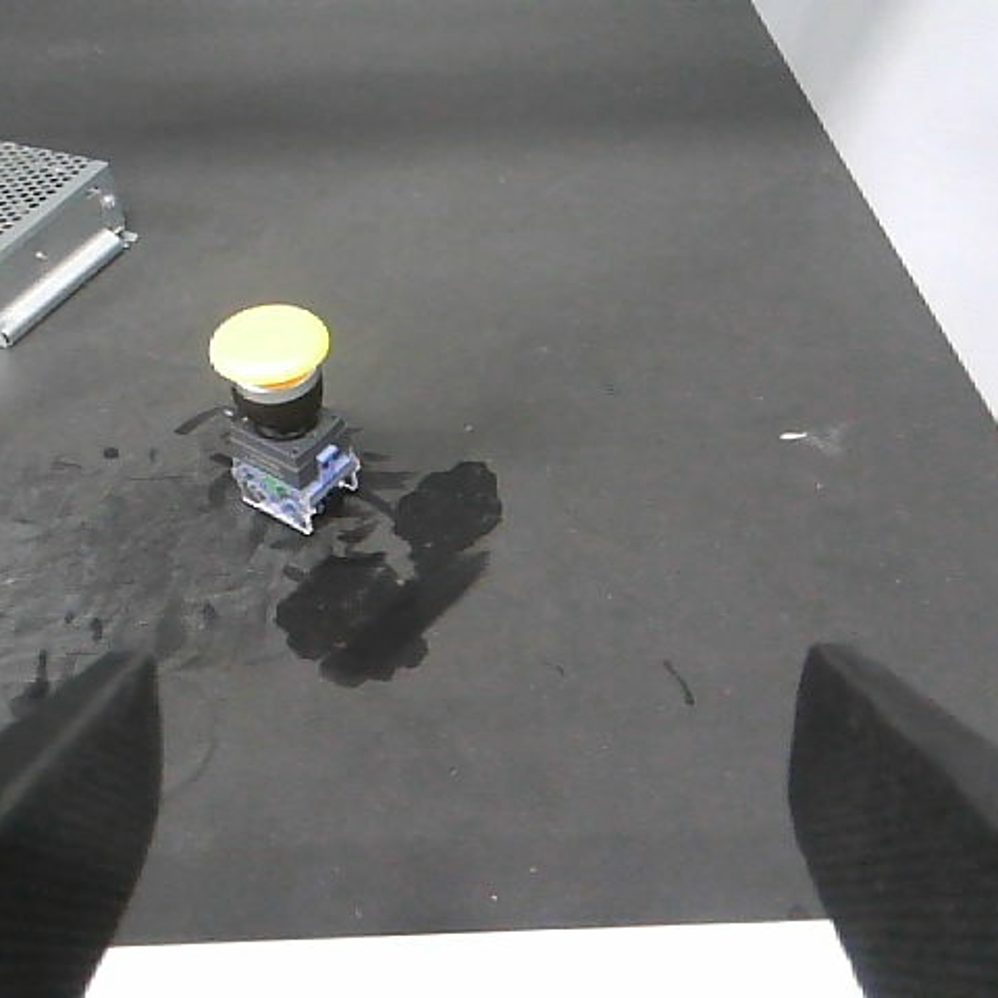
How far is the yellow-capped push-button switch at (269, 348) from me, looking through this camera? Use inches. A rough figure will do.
Estimated at 13 inches.
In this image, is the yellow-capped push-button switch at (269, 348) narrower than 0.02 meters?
no
